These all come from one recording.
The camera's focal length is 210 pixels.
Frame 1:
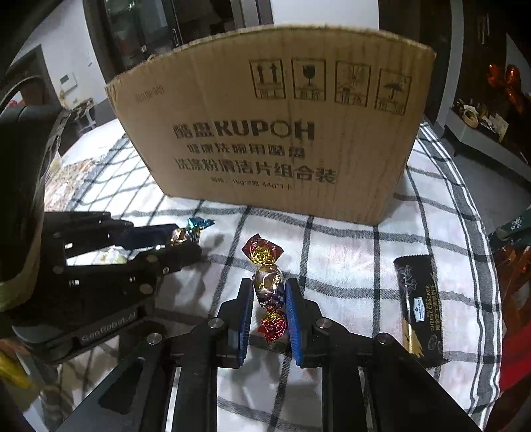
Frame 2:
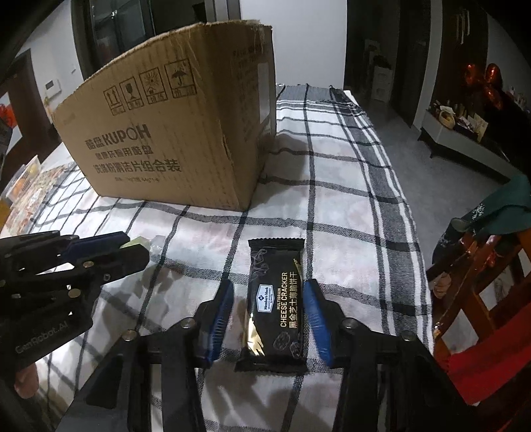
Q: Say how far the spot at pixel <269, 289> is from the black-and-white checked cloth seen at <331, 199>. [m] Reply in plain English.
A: The spot at pixel <269, 289> and the black-and-white checked cloth seen at <331, 199> sit about 0.103 metres from each other.
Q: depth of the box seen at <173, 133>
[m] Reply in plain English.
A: The distance between the camera and the box seen at <173, 133> comes out to 0.122 metres.
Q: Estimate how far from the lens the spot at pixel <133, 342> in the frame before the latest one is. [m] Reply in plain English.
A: The distance between the camera and the spot at pixel <133, 342> in the frame before the latest one comes out to 0.122 metres.
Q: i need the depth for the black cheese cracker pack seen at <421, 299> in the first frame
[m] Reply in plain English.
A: The estimated depth of the black cheese cracker pack seen at <421, 299> in the first frame from the camera is 0.110 metres.
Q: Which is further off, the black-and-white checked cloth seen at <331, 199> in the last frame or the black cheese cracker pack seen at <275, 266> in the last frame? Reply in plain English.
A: Out of the black-and-white checked cloth seen at <331, 199> in the last frame and the black cheese cracker pack seen at <275, 266> in the last frame, the one further from the camera is the black-and-white checked cloth.
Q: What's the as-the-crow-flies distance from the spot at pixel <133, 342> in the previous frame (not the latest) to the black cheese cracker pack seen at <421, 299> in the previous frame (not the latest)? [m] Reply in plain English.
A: Straight-line distance, the spot at pixel <133, 342> in the previous frame (not the latest) to the black cheese cracker pack seen at <421, 299> in the previous frame (not the latest): 0.233 metres.
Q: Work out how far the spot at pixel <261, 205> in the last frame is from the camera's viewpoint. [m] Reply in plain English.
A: From where the picture was taken, the spot at pixel <261, 205> in the last frame is about 0.184 metres away.
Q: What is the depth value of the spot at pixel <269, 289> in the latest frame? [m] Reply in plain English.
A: The camera is separated from the spot at pixel <269, 289> in the latest frame by 0.124 metres.
